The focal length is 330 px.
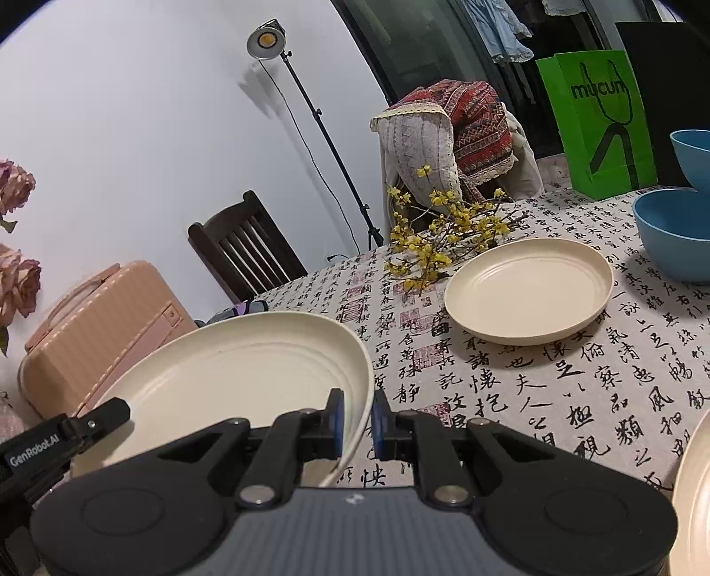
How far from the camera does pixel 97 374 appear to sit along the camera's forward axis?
342 mm

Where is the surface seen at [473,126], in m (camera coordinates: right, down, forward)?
(0.381, -0.629, 0.892)

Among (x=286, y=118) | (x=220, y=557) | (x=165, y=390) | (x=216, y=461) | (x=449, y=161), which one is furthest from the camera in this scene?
(x=286, y=118)

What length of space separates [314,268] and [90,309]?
1.244 metres

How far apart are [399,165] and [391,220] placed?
0.898 feet

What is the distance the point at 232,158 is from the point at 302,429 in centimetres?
133.4

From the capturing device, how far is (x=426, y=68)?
1.502 metres

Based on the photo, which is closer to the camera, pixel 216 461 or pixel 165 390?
pixel 216 461

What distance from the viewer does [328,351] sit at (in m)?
0.197

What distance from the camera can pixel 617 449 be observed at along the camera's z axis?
0.546 feet

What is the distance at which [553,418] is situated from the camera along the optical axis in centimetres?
21.8

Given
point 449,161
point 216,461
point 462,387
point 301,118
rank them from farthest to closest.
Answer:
point 301,118 > point 449,161 > point 462,387 > point 216,461

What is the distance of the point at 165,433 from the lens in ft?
0.567

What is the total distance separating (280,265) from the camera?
45.98 inches

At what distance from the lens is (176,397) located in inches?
7.91

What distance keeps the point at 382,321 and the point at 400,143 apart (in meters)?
0.790

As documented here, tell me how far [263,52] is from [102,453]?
1.739 metres

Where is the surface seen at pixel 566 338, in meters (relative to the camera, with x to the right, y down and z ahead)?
(0.204, 0.018, 0.273)

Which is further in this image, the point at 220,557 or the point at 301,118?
the point at 301,118

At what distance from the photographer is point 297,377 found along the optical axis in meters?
0.193

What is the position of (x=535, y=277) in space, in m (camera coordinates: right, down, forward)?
(0.223, -0.053, 0.364)

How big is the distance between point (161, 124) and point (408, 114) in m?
0.812

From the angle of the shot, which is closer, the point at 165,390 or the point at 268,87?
the point at 165,390
